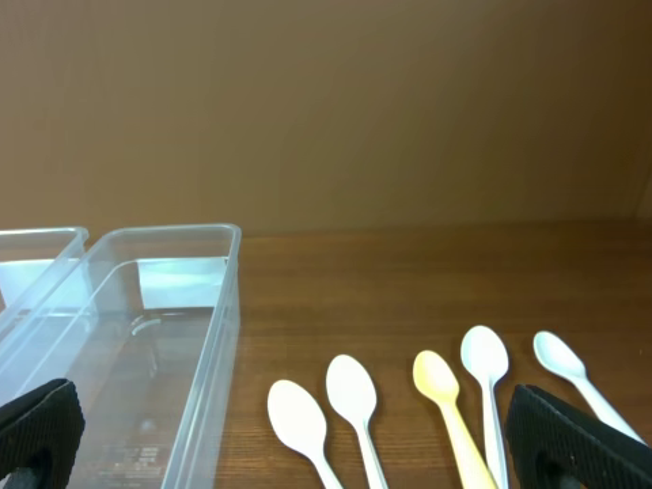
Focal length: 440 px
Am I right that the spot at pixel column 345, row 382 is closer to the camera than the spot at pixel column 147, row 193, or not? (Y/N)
Y
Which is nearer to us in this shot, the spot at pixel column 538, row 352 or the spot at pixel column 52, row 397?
spot at pixel column 52, row 397
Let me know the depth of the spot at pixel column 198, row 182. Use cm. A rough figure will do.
59
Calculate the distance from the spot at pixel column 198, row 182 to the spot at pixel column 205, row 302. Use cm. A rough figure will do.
21
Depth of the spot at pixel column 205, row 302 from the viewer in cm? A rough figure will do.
44
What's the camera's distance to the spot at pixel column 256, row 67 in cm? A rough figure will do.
54
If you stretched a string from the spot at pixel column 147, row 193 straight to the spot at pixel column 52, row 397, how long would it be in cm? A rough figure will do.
56
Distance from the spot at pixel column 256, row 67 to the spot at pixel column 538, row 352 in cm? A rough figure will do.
44
